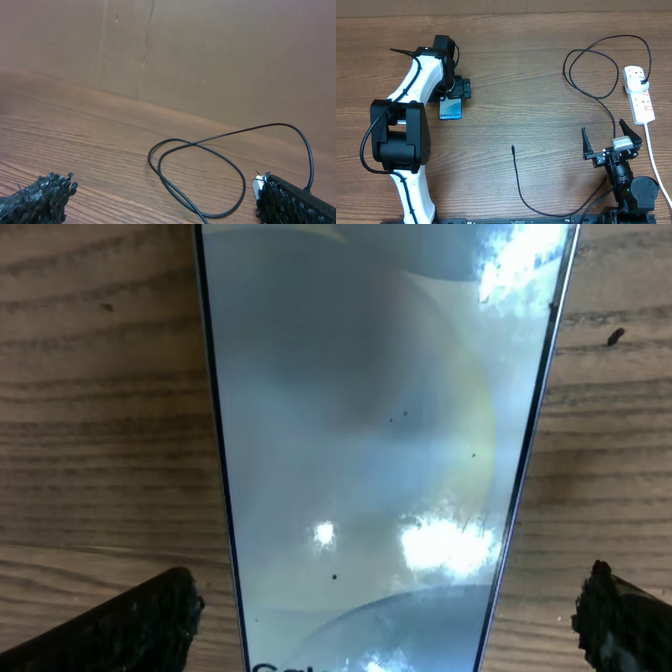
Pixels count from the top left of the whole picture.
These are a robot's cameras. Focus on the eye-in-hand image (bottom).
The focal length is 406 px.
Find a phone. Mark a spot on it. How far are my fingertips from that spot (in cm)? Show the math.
Where the fingertips would meet: pixel (392, 591), depth ≈ 9.5 cm
Phone: pixel (369, 448), depth ≈ 9.6 cm
Ahead = object depth - fingertip depth = 9.6 - 9.5 = 0.1 cm
Right of the fingertips ≈ -0.5 cm
Down from the fingertips ≈ -3.4 cm
Straight-line distance = sqrt(ahead^2 + right^2 + down^2) = sqrt(0.1^2 + (-0.5)^2 + (-3.4)^2) = 3.4 cm
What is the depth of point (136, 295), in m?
0.09
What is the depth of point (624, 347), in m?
0.10
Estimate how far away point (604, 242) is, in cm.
8.6
